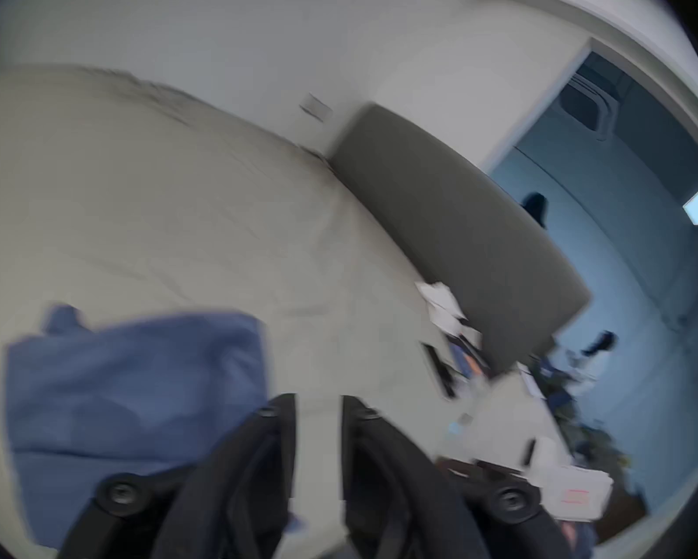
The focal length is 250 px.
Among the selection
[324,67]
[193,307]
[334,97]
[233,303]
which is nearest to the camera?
[193,307]

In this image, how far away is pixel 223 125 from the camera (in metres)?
0.79

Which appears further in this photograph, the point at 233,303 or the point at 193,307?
the point at 233,303

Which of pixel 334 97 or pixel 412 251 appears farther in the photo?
pixel 334 97

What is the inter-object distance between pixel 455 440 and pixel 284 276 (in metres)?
0.49

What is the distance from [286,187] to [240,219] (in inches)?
13.31

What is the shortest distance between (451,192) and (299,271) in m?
0.79

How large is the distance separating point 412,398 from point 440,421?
0.10m

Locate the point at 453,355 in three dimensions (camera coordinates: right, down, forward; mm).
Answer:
(330, 234, 720)

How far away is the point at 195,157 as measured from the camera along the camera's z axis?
0.49m

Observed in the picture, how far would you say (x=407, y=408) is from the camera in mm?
408

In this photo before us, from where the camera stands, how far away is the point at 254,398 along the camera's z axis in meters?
0.22

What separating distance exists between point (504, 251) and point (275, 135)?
1.26 m

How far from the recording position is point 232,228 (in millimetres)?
411

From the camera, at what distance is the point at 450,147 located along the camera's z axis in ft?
3.37

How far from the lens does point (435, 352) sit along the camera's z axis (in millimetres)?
654

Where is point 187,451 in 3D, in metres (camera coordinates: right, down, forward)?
(-0.131, 0.144, 0.144)

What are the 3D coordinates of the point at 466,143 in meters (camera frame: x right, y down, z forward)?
(0.563, -0.635, 0.983)

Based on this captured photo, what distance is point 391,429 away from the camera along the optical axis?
3.08 inches

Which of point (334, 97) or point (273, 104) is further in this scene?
point (334, 97)

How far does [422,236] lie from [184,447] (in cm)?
103.7

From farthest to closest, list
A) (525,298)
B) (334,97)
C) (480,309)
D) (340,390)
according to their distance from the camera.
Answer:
(334,97), (480,309), (525,298), (340,390)

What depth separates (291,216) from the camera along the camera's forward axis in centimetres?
61.6
